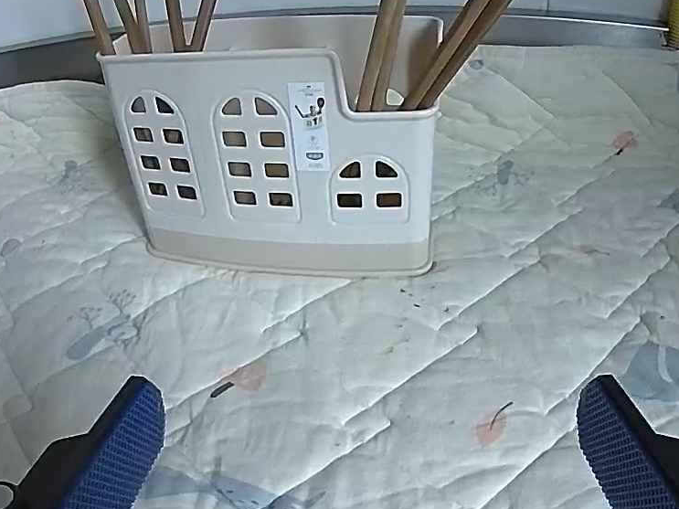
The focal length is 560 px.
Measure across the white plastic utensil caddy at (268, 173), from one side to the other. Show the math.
True size ~ 15.8 cm
Edges: (268, 15), (268, 270)
Size in pixels = 270 - 15 = 255 px
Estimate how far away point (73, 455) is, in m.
0.07
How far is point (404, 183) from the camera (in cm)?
31.0
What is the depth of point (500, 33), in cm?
43.8
